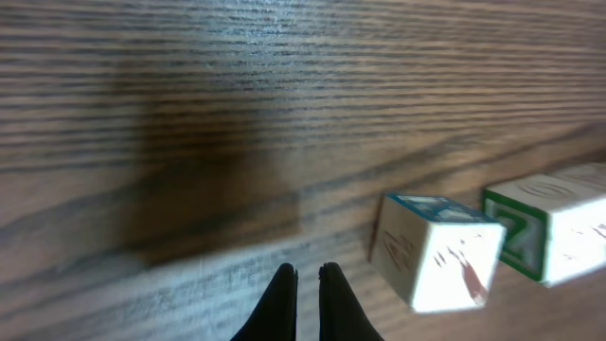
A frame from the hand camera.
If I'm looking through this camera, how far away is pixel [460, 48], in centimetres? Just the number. 11.2
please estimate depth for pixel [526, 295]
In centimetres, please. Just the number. 15.6
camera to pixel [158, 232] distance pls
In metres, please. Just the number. 0.099
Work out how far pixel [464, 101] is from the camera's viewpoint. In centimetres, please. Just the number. 11.8
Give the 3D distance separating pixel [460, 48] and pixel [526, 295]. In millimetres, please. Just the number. 130
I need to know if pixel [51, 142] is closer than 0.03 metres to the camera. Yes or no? No.
